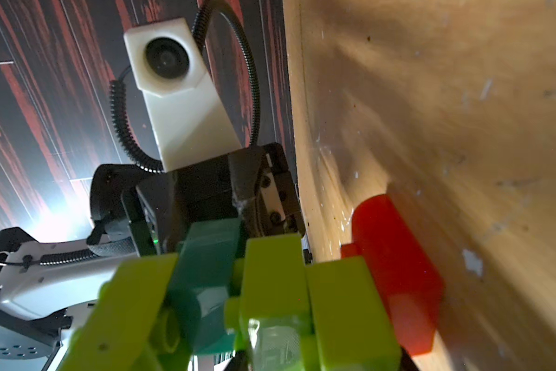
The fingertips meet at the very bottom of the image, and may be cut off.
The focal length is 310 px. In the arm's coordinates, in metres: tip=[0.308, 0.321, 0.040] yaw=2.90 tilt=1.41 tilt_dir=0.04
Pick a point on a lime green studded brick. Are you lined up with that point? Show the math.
Lime green studded brick: pixel (358, 349)
Where the gripper would land if it went straight down: (312, 365)
Offset right in the picture ≈ 0.008 m
Offset up in the picture ≈ 0.026 m
Picture right, in the arm's axes = (cos(yaw), sin(yaw)) = (cos(2.90), sin(2.90)) = (-0.971, 0.239)
Picture up, in the arm's axes = (-sin(yaw), cos(yaw)) = (-0.239, -0.971)
Move = offset right × picture right + offset up × picture up = 0.008 × (-0.971, 0.239) + 0.026 × (-0.239, -0.971) = (-0.014, -0.023) m
New position = tip + move = (0.308, 0.321) + (-0.014, -0.023) = (0.294, 0.298) m
Length of the move = √((-0.014)² + (-0.023)²) = 0.027 m
Lined up (within 0.02 m)? 0.027 ≥ 0.02, so no
